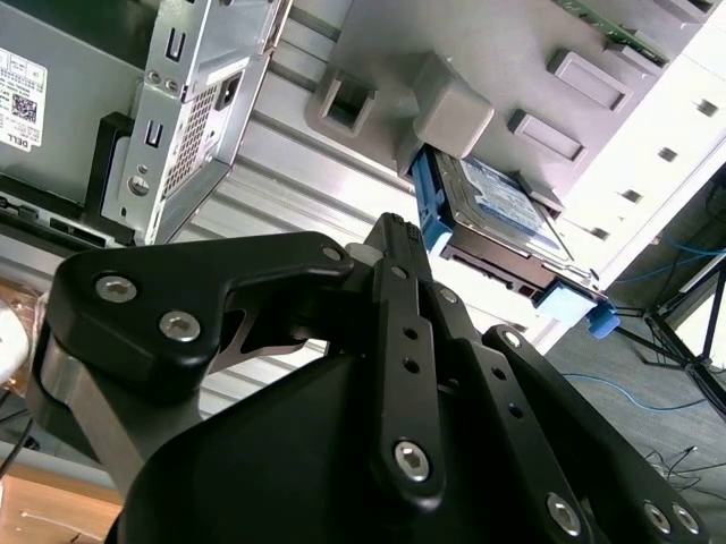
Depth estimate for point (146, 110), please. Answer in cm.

18.1

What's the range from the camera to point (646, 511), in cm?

7.6

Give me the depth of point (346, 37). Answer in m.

0.314

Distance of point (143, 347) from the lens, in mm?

67

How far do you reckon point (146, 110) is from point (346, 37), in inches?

7.2

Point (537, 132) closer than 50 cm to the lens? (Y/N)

Y

